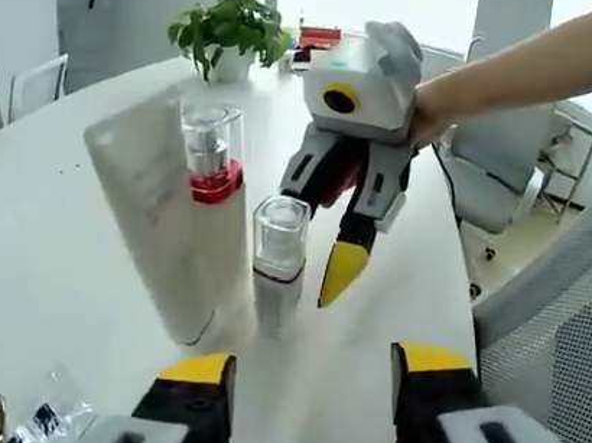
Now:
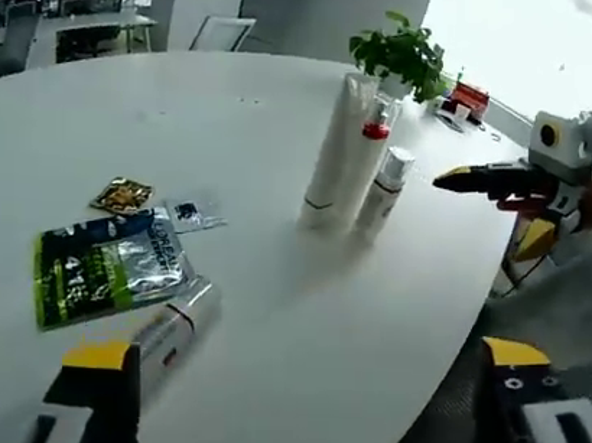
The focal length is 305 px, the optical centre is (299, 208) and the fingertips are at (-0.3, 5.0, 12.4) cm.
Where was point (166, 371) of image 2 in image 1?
out of view
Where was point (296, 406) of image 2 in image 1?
out of view
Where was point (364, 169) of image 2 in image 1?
[229, 253]
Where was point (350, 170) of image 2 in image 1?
[206, 262]
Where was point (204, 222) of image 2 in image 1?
[71, 429]
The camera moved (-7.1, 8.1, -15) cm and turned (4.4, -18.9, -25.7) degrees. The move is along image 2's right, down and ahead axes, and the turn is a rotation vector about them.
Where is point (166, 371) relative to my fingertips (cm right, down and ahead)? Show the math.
Same point in image 1: out of view, so can't triangulate
Estimated depth ≈ 19.1 cm
Right of the camera ≈ -10.0 cm
Down from the camera ≈ 12.4 cm
From the fingertips = (right, down, depth) - fingertips = (-10.0, 12.4, 19.1) - (-0.3, 5.0, 12.4) = (-9.7, 7.4, 6.7) cm
Is that point where the fingertips would close? no
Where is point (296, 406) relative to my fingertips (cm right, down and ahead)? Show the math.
Same point in image 1: out of view, so can't triangulate
Estimated depth ≈ 19.7 cm
Right of the camera ≈ -0.2 cm
Down from the camera ≈ 15.1 cm
From the fingertips = (right, down, depth) - fingertips = (-0.2, 15.1, 19.7) - (-0.3, 5.0, 12.4) = (0.1, 10.1, 7.3) cm
Is that point where the fingertips would close? no
